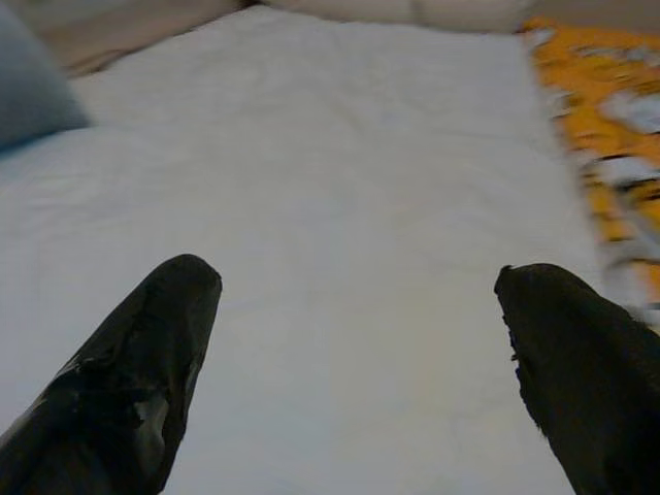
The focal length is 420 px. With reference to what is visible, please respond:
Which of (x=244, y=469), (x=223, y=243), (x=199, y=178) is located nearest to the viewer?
(x=244, y=469)

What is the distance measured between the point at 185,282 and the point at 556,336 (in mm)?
75

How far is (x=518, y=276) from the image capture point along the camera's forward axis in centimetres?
9.6

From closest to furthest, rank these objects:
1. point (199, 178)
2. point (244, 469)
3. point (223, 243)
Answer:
point (244, 469), point (223, 243), point (199, 178)

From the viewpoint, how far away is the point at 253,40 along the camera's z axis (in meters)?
0.863

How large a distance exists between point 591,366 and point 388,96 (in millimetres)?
654

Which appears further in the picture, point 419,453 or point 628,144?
point 628,144

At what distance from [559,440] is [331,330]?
0.251 meters

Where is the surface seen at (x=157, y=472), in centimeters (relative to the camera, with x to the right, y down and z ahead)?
(-2.7, 3.5, 6.5)

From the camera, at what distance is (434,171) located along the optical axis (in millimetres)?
503

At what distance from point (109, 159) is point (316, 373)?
381 mm

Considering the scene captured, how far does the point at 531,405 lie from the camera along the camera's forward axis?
0.088 m

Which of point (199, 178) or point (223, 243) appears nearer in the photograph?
point (223, 243)

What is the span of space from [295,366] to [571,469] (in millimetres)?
239

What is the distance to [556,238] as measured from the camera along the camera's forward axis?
1.344 ft

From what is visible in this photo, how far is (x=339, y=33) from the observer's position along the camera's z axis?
2.948 ft

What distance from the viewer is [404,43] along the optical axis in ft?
2.823

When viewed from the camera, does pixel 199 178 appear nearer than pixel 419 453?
No

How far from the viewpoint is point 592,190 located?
18.16 inches

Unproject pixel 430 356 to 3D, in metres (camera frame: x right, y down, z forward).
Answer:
(0.074, 0.081, 0.306)

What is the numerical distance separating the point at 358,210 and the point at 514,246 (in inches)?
6.14

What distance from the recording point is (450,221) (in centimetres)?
43.0

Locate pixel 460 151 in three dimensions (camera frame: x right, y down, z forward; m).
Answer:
(0.169, -0.122, 0.541)
